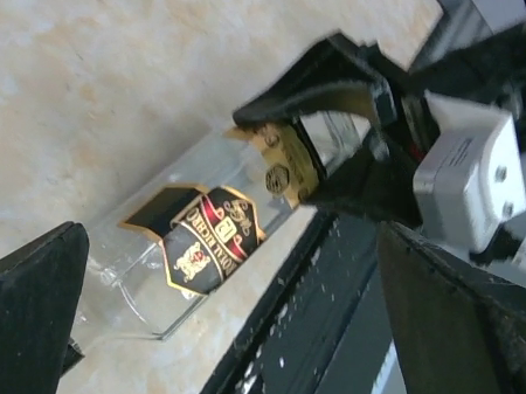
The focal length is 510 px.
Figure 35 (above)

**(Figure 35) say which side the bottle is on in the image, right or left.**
left

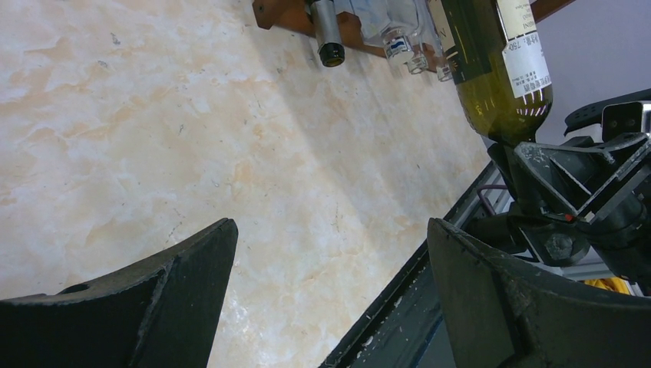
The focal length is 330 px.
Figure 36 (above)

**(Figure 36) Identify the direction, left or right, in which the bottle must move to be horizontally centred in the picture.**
left

